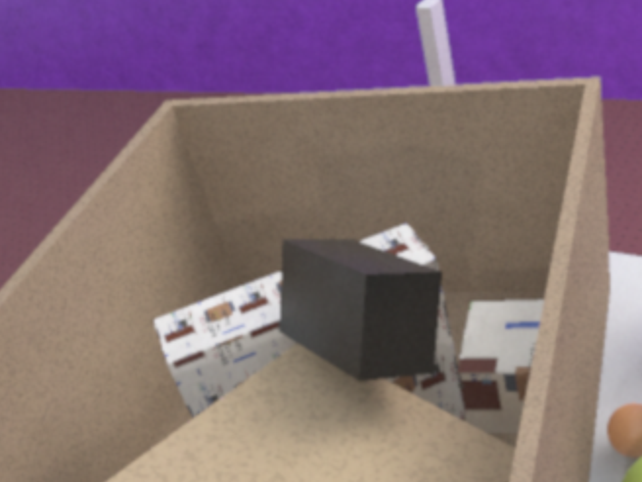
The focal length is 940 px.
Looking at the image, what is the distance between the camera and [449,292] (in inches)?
36.58

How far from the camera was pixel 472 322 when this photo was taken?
77.5cm

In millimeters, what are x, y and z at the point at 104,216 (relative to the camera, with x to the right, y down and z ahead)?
(-173, -18, 799)

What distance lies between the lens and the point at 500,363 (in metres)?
0.725

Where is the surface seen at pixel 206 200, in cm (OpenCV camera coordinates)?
(-11.0, -3.7, 95.6)

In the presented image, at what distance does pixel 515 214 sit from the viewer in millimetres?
853

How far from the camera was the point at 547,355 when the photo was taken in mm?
507

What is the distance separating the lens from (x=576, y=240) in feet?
2.000

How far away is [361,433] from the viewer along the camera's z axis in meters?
0.580

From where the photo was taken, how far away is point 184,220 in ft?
3.006

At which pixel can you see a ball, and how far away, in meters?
[635,430], 0.679 meters
